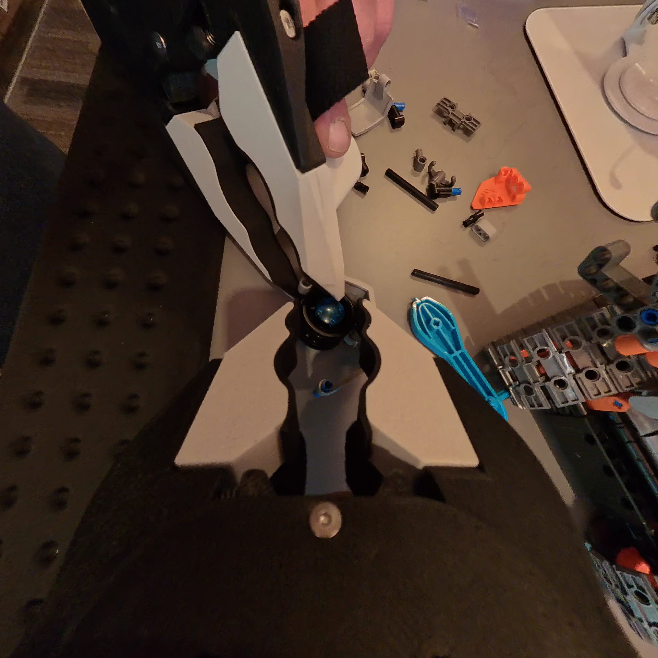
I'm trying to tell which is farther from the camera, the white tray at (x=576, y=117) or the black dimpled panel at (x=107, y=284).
The white tray

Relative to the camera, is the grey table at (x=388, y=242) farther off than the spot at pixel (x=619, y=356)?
Yes

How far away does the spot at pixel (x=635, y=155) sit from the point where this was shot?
Approximately 22.6 centimetres

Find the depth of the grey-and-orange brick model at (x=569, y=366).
Approximately 13.4 centimetres

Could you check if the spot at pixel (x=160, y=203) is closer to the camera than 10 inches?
Yes

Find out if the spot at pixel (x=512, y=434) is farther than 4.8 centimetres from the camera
Yes

